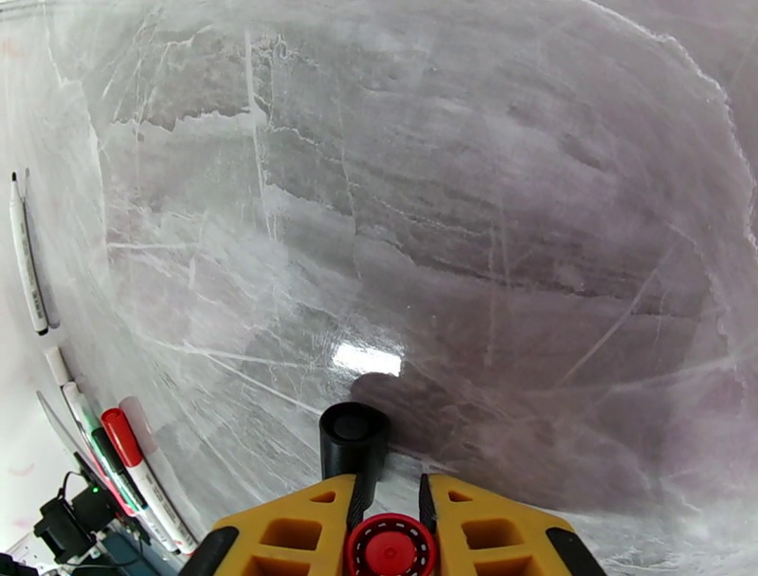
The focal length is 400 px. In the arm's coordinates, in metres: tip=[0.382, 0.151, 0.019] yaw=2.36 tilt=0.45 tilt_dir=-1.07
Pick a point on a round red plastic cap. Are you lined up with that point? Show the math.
Round red plastic cap: pixel (389, 548)
Spot straight below the gripper: (414, 464)
Gap right in the picture ≈ 0.009 m, after correcting for the viewing angle (in raw pixels, the point is left of the landing spot)
Gap up in the picture ≈ 0.011 m, after correcting for the viewing angle (in raw pixels, the point is below the landing spot)
Picture right, in the arm's axes = (cos(yaw), sin(yaw)) = (cos(2.36), sin(2.36)) = (-0.710, 0.704)
Picture up, in the arm's axes = (-sin(yaw), cos(yaw)) = (-0.704, -0.710)
Move = gap right × picture right + gap up × picture up = 0.009 × (-0.710, 0.704) + 0.011 × (-0.704, -0.710) = (-0.014, -0.001) m
New position = tip + move = (0.382, 0.151) + (-0.014, -0.001) = (0.368, 0.150) m
Distance to move = √((-0.014)² + (-0.001)²) = 0.014 m
Lined up (within 0.02 m)? 0.014 < 0.02, so yes
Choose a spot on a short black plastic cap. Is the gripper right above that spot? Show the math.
Short black plastic cap: pixel (353, 438)
Spot straight below the gripper: (414, 464)
Gap right in the picture ≈ -0.011 m
Gap up in the picture ≈ 0.014 m
Picture right, in the arm's axes = (cos(yaw), sin(yaw)) = (cos(2.36), sin(2.36)) = (-0.710, 0.704)
Picture up, in the arm's axes = (-sin(yaw), cos(yaw)) = (-0.704, -0.710)
Move = gap right × picture right + gap up × picture up = -0.011 × (-0.710, 0.704) + 0.014 × (-0.704, -0.710) = (-0.002, -0.018) m
New position = tip + move = (0.382, 0.151) + (-0.002, -0.018) = (0.380, 0.133) m
Distance to move = √((-0.002)² + (-0.018)²) = 0.018 m
Lined up (within 0.02 m)? 0.018 < 0.02, so yes
